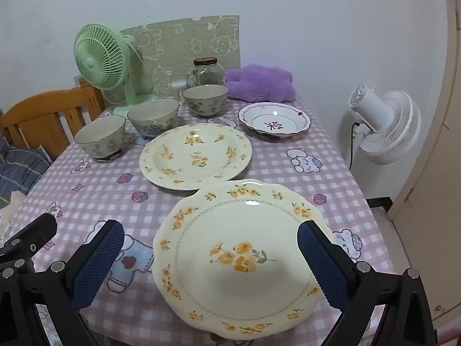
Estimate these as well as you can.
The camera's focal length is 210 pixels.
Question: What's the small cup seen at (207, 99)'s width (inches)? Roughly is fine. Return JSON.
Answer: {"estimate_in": 4}

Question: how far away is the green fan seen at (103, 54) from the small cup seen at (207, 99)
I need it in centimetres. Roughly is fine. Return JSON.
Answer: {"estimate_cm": 31}

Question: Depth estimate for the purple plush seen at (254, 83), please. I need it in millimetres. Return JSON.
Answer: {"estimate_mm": 594}

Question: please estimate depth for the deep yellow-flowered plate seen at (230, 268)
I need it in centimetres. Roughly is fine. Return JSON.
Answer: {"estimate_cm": 22}

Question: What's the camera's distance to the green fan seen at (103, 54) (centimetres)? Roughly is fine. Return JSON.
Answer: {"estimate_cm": 44}

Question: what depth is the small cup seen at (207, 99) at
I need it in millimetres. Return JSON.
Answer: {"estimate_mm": 487}

